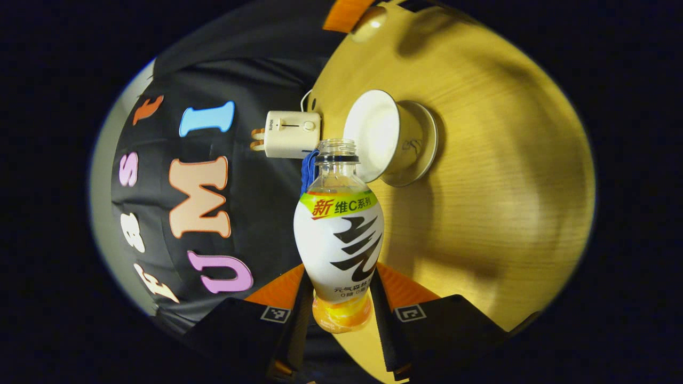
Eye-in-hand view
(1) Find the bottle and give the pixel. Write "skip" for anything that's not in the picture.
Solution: (339, 240)
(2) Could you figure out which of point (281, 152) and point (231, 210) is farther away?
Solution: Point (231, 210).
